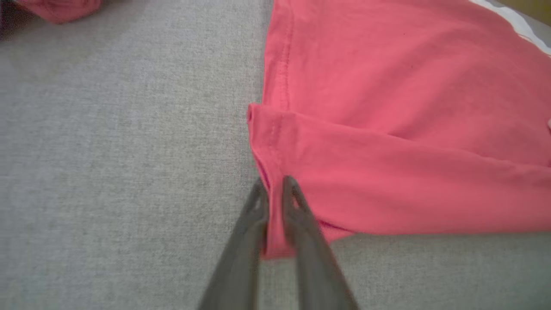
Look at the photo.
Looking through the camera, point 448,271 is about 13.6 cm away.
Between point 407,105 and point 385,209, the object deeper in the scene is point 407,105.
Checking point 293,98 against point 153,270, the farther from the camera turns out to be point 293,98.
